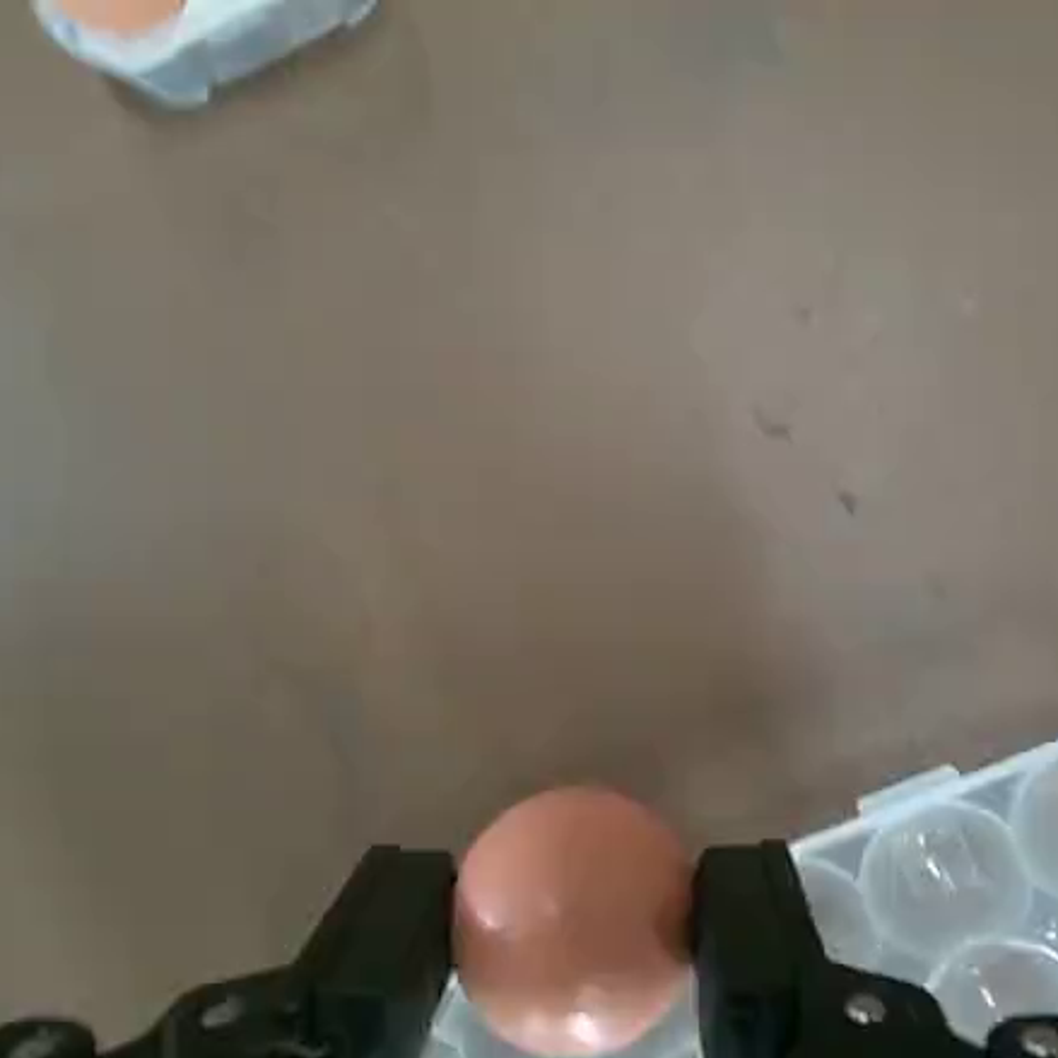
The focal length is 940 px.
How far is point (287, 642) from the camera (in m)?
0.324
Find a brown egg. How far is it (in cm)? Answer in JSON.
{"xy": [574, 880], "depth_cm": 12.7}
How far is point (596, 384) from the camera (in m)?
0.303
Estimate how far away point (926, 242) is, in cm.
28.8
